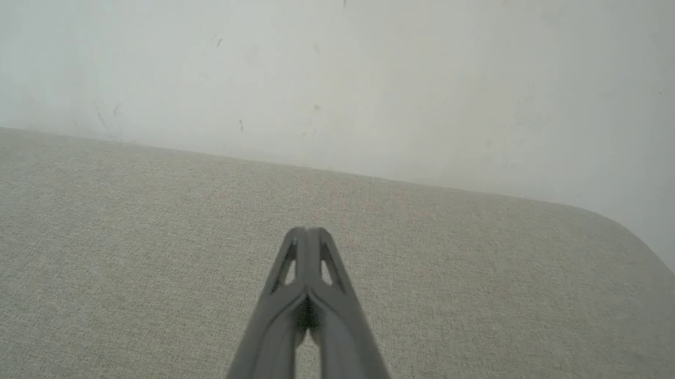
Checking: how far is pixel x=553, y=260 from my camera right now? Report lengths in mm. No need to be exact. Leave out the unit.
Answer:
368
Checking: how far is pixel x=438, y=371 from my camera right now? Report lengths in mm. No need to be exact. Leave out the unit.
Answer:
244
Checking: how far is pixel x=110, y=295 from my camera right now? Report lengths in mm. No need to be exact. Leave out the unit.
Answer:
251
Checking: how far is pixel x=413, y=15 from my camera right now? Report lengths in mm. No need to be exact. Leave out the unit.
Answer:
465
